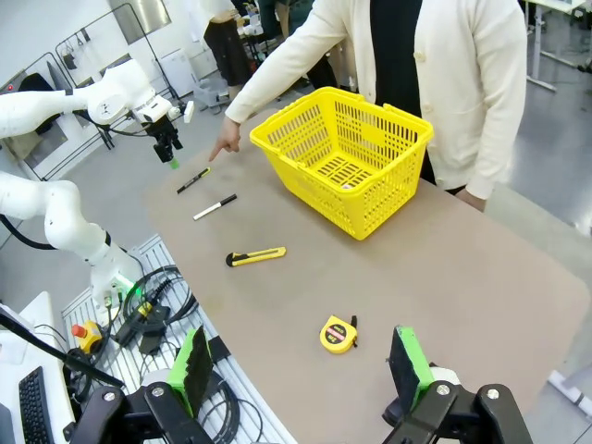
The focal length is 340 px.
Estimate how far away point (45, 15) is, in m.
2.469
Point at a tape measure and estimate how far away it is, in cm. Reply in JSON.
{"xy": [338, 333], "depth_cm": 57.4}
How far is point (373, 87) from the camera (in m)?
0.800
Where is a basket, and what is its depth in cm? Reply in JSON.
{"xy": [346, 153], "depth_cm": 89.7}
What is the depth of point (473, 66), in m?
0.572
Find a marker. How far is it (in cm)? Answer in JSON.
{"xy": [228, 199], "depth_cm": 91.8}
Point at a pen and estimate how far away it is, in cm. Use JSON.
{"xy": [208, 168], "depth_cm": 105.3}
